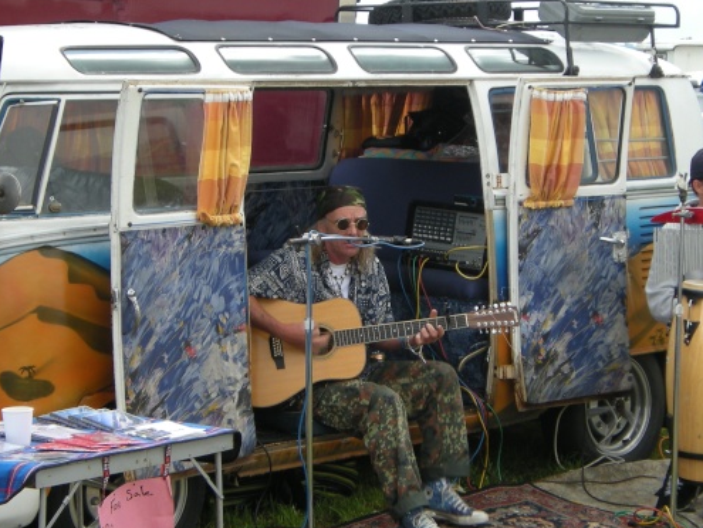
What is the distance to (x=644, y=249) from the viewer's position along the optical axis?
731 centimetres

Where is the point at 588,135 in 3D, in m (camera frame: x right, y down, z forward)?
(1.12, -0.61, 7.13)

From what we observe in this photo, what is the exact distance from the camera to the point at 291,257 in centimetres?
630

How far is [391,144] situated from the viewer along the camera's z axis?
7.78 metres

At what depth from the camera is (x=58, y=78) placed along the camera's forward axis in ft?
18.0

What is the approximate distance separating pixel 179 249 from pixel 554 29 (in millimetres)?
2859

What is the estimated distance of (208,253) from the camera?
5.72 metres

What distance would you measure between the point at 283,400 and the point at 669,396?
164cm

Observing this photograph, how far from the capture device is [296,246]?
6191 millimetres

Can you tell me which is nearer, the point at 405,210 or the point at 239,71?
the point at 239,71

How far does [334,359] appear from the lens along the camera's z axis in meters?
6.27

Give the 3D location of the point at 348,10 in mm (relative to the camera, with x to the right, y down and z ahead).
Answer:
(-15, -1368, 8167)

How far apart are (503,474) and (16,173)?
3.03m

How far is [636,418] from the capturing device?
7588mm

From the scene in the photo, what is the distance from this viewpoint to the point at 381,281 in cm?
662

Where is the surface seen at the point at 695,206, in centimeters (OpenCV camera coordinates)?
(146, -24, 638)

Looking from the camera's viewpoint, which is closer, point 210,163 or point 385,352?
point 210,163

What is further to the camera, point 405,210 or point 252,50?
point 405,210

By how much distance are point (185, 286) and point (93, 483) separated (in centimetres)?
81

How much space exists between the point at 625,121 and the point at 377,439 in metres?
2.19

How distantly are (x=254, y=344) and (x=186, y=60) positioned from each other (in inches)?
46.3
